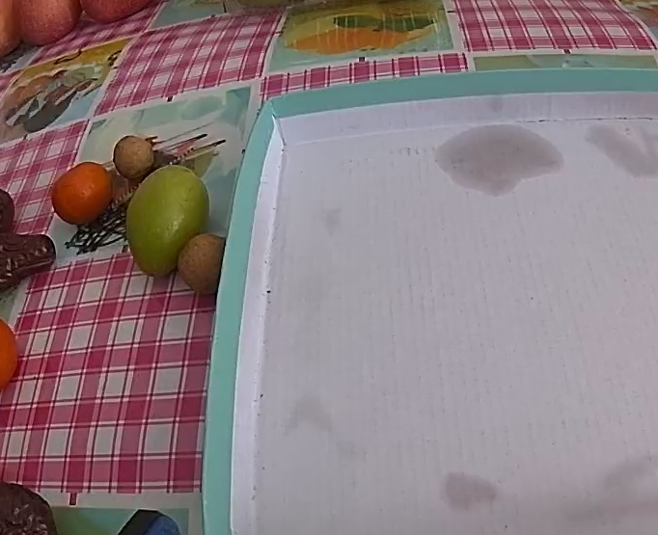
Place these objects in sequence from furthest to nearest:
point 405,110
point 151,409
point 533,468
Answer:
point 405,110
point 151,409
point 533,468

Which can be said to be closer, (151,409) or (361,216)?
(151,409)

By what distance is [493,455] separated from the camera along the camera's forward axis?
188 millimetres

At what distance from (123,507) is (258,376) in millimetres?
74

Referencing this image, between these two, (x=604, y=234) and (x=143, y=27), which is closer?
(x=604, y=234)

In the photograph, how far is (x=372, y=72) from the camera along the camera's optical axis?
1.093ft

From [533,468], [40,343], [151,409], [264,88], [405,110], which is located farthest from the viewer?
[264,88]

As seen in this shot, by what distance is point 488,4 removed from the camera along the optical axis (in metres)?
0.38

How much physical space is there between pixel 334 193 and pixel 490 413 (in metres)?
0.13

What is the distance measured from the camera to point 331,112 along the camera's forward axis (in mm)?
296

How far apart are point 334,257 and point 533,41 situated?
0.20 metres

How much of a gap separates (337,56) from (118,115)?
146 millimetres

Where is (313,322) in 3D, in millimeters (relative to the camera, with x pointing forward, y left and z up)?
(237, 6, -22)

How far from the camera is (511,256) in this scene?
0.780 ft

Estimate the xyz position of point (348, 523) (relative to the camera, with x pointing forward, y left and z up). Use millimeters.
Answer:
(184, -5, -85)

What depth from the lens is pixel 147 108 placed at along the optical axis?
14.27 inches

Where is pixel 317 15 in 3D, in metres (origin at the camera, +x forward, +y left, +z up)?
(0.402, 0.014, 0.182)

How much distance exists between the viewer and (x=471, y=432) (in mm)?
195

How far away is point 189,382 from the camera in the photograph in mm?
234

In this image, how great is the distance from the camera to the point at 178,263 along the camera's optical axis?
25.3 centimetres

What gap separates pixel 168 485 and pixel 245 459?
1.36 inches

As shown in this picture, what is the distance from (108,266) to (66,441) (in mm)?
93

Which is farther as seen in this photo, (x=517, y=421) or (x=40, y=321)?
(x=40, y=321)
